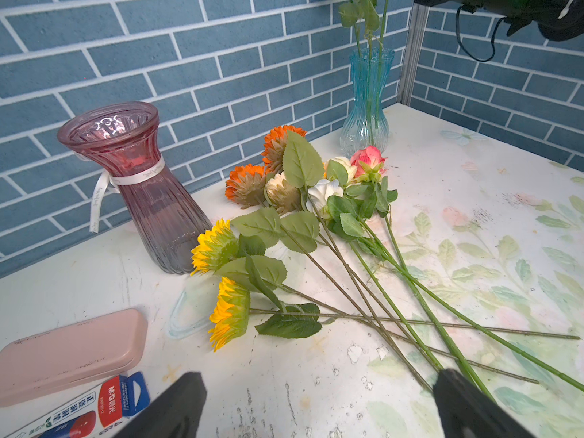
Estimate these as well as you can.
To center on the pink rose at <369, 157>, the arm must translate right.
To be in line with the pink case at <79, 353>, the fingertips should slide twenty-nine centimetres to the left.
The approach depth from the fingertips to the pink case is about fourteen centimetres.
